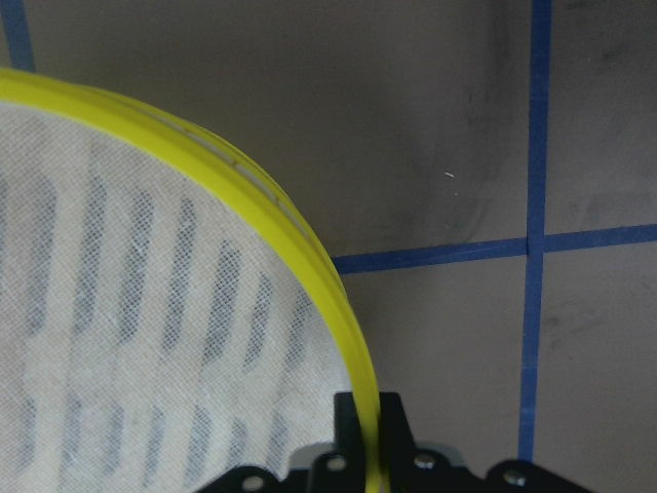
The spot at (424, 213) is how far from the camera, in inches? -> about 9.7 in
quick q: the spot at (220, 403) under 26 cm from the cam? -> yes
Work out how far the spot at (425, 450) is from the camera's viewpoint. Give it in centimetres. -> about 11.6 cm
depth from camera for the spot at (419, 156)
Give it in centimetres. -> about 24.0 cm
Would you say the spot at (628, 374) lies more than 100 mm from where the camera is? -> yes
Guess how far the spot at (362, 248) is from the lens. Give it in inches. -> about 9.8 in
